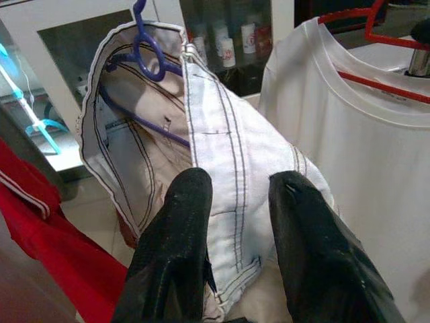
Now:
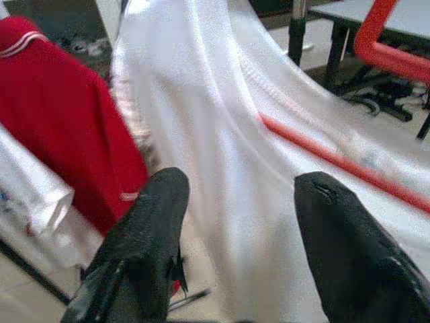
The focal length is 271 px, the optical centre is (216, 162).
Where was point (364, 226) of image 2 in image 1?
on the gripper
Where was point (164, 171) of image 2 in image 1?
on the gripper
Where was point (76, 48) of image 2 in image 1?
hidden
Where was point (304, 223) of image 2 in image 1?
on the gripper
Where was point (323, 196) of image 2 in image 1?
on the gripper
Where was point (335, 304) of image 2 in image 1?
on the gripper
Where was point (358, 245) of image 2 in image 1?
on the gripper
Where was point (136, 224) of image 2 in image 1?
on the gripper
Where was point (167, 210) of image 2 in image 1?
on the gripper
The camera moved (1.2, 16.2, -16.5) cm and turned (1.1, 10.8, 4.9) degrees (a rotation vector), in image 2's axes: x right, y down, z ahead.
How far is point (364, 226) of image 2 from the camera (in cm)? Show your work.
In image 1: it moves with the camera, so can't triangulate
Depth by eye ≈ 6.5 cm
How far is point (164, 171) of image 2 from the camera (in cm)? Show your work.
In image 1: it moves with the camera, so can't triangulate
Depth by eye ≈ 9.5 cm
